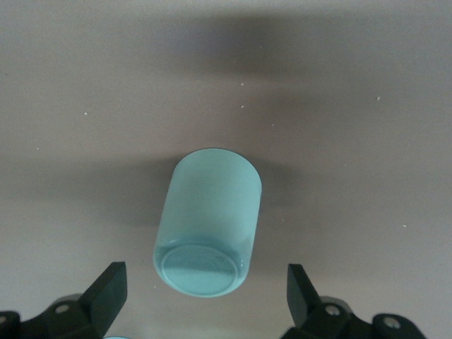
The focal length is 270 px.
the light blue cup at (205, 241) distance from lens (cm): 14.4
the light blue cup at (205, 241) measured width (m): 0.060
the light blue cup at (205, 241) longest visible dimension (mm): 101
